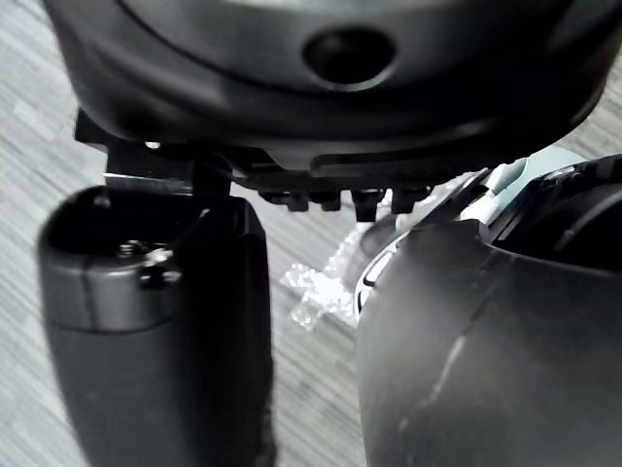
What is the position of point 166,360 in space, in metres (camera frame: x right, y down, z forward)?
(-0.025, 0.020, 0.049)

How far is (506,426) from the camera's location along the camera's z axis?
0.237 ft

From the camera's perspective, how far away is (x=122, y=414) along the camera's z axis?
52 mm

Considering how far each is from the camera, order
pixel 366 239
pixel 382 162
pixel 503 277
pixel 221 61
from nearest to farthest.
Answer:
pixel 221 61 → pixel 382 162 → pixel 503 277 → pixel 366 239

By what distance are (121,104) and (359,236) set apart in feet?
1.900

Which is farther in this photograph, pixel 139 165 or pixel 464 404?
pixel 464 404

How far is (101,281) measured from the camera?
41 millimetres

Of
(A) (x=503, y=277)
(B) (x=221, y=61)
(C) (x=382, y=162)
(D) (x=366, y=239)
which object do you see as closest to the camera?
(B) (x=221, y=61)

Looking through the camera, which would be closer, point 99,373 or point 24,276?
point 99,373

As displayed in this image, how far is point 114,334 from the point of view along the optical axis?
0.146 ft

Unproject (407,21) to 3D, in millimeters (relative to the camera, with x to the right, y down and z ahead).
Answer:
(12, -29, 39)

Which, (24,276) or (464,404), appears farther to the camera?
(24,276)

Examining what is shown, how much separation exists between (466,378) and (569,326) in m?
0.030

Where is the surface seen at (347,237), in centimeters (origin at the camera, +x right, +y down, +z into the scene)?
(6.5, 0.1, 61.9)

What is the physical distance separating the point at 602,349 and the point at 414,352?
0.053m

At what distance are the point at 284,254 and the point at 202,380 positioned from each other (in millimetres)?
581

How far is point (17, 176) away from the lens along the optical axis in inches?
28.92

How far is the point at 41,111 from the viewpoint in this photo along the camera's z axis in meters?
0.702

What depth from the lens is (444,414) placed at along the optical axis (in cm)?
8.7

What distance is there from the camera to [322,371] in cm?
64.9

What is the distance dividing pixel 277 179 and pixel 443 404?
0.082 metres

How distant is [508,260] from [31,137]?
1.020 meters

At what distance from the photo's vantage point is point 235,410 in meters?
0.064
